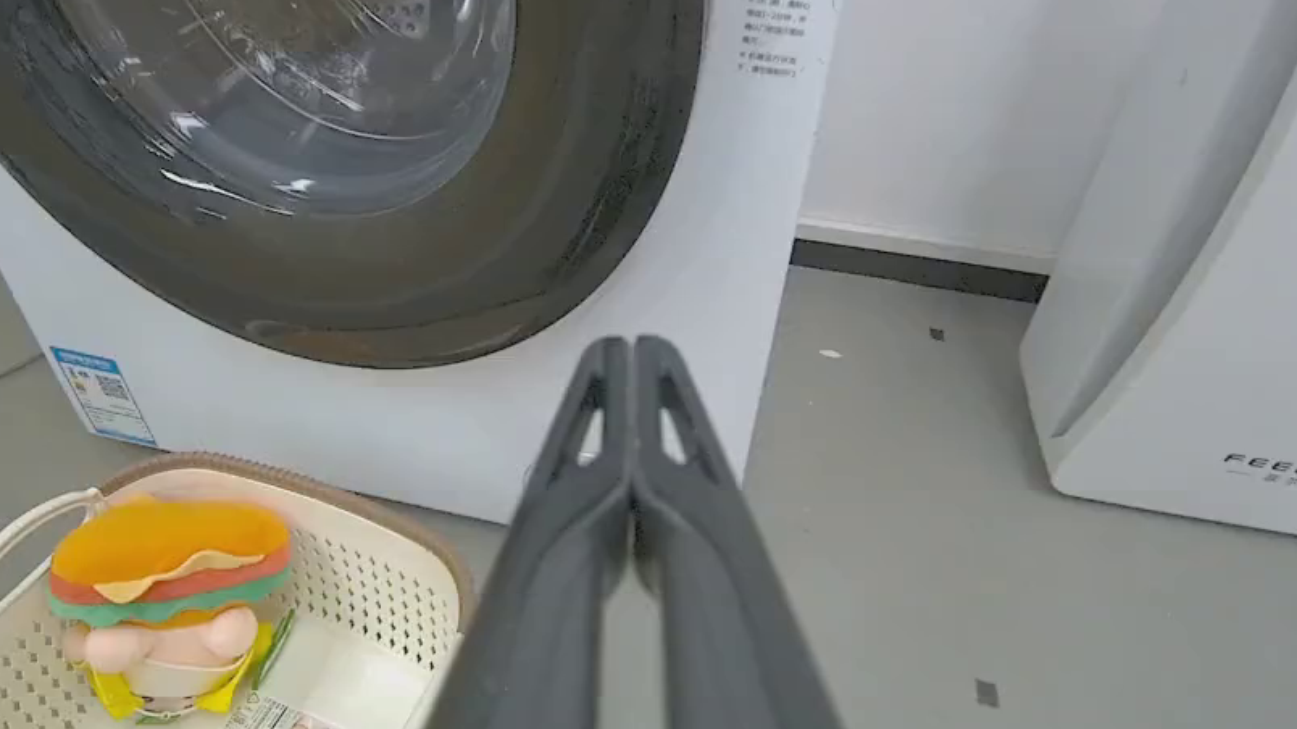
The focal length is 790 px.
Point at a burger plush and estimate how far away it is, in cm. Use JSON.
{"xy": [163, 570], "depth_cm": 50.1}
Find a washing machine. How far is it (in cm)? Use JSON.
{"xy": [357, 10], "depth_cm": 47.2}
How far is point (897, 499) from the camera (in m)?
0.759
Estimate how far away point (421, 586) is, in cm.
55.2
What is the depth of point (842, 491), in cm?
76.7
